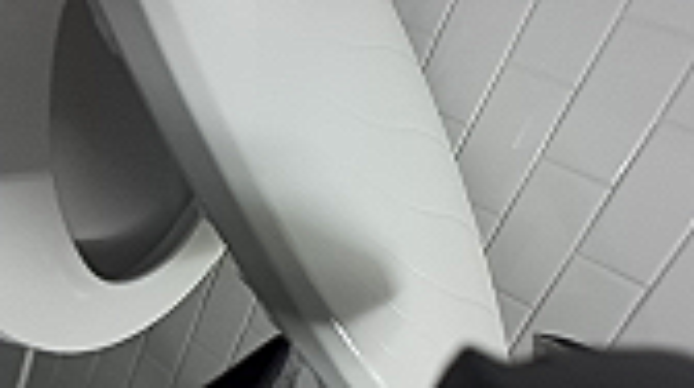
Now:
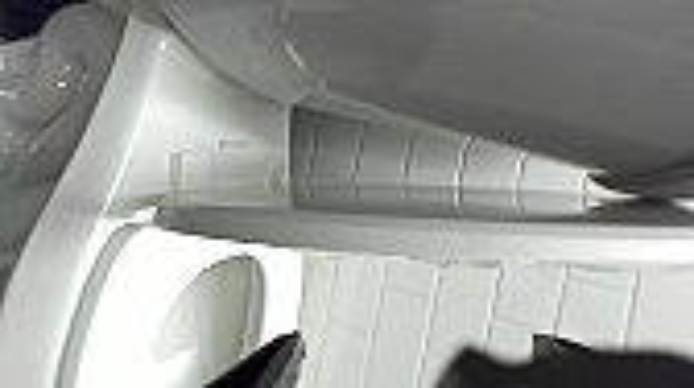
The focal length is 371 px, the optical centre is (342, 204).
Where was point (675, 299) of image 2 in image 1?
out of view
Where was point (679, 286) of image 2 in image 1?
out of view
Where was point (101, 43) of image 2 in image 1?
out of view
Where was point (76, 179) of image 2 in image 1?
out of view
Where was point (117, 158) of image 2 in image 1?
out of view
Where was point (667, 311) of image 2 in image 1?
out of view
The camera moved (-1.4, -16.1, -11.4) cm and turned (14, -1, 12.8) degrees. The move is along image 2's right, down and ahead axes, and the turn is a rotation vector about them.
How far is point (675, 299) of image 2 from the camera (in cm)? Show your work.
Match in image 1: out of view, so can't triangulate
Estimated depth ≈ 48.1 cm
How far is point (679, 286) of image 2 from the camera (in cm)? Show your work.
Match in image 1: out of view, so can't triangulate
Estimated depth ≈ 48.2 cm
